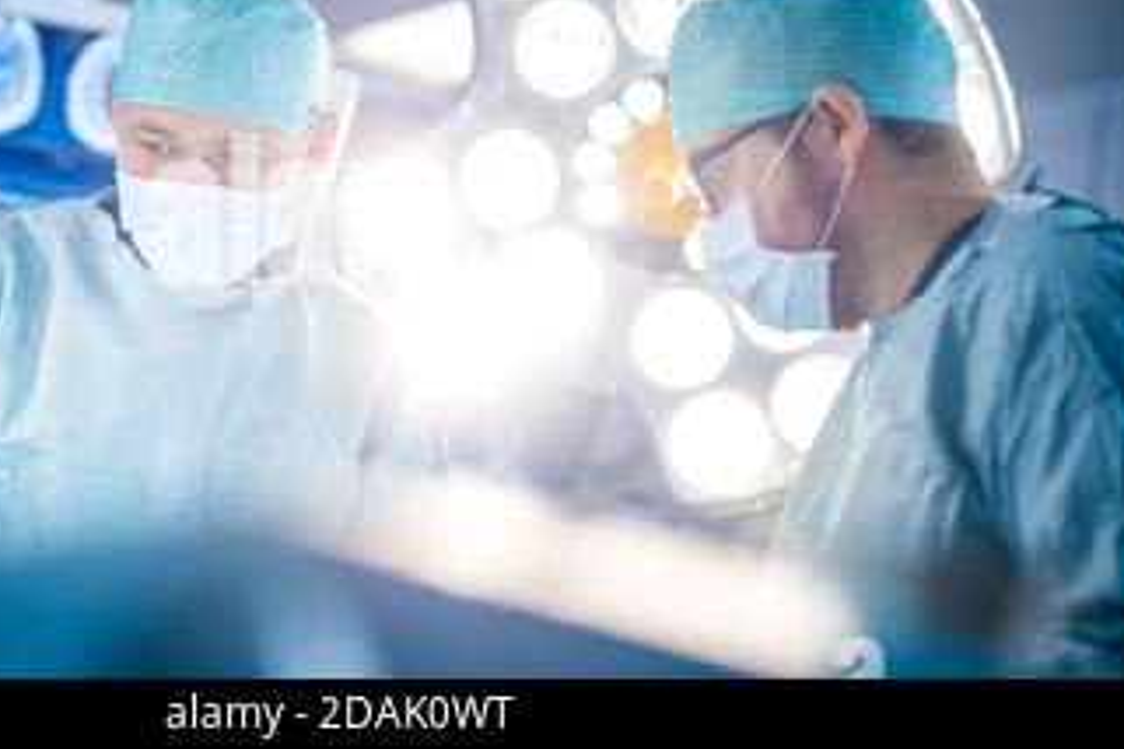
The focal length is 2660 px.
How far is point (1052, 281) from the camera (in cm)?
224.6
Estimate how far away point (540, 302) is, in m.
2.80
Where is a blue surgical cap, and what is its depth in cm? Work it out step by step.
Position in the image: (810, 50)
Edges: (670, 61), (950, 40)
Apparent size = √((950 - 670)² + (61 - 40)²) = 281 px
Physical size ≈ 25.7 cm
Depth = focal length · physical size / apparent size = 2660 · 25.7 / 281 = 243.3 cm
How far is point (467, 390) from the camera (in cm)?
277.2
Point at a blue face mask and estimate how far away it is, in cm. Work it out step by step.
Position in the image: (768, 267)
Edges: (768, 166), (789, 330)
Apparent size = √((789 - 768)² + (330 - 166)²) = 165 px
Physical size ≈ 15.4 cm
Depth = focal length · physical size / apparent size = 2660 · 15.4 / 165 = 248.3 cm
